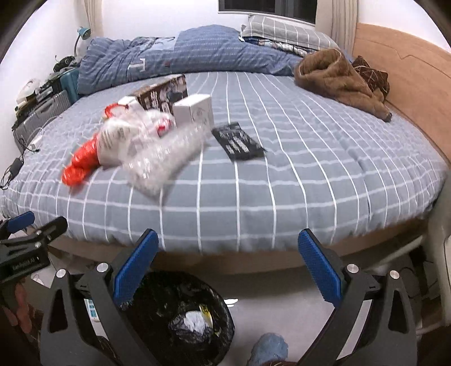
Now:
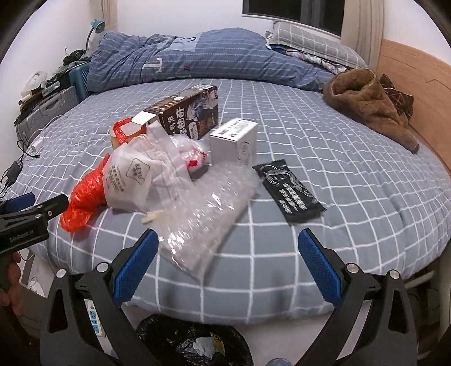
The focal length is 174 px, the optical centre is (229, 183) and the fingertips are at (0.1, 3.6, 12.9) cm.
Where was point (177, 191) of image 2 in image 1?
[148, 145]
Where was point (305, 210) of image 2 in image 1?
[247, 152]
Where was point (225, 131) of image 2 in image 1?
[183, 102]
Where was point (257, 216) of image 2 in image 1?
[206, 157]
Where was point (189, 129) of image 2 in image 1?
[162, 108]
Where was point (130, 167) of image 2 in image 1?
[116, 131]
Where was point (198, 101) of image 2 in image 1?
[169, 86]
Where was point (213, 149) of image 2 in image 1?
[175, 116]
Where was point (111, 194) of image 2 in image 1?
[102, 153]
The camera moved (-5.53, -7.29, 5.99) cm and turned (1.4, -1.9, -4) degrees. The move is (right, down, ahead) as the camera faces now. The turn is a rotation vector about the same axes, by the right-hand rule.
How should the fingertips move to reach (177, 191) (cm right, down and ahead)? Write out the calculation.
In image 1: (148, 145)
Lens distortion: too large to triangulate
Depth by eye: about 20.0 cm
Right of the camera: about -6.2 cm
Down from the camera: about 0.9 cm
From the fingertips = (right, down, depth) - fingertips = (-6.2, 0.9, 20.0) - (0.1, 3.6, 12.9) = (-6.3, -2.7, 7.1) cm
Between the fingers? no
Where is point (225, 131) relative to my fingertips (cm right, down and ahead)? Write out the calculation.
In image 1: (183, 102)
Lens distortion: too large to triangulate
Depth by eye: about 22.1 cm
Right of the camera: about -0.6 cm
Down from the camera: about -6.8 cm
From the fingertips = (right, down, depth) - fingertips = (-0.6, -6.8, 22.1) - (0.1, 3.6, 12.9) = (-0.7, -10.4, 9.2) cm
Between the fingers? no
